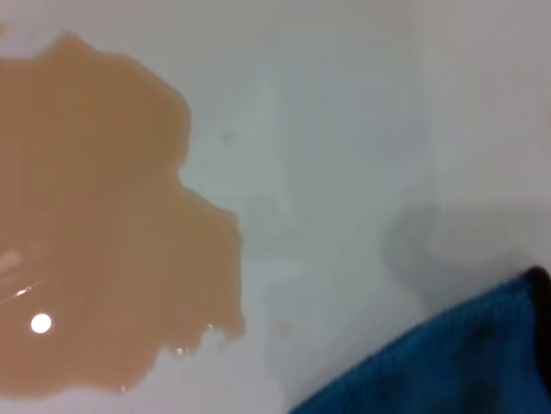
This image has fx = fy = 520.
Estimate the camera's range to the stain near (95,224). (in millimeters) Roughly 181 mm
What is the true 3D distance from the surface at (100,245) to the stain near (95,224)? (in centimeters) Roughly 0.7 cm
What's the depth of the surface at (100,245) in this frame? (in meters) Roughly 0.180 m
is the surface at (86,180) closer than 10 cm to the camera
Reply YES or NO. NO
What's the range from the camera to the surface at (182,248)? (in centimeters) Roughly 18.3 cm
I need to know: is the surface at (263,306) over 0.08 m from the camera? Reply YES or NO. YES
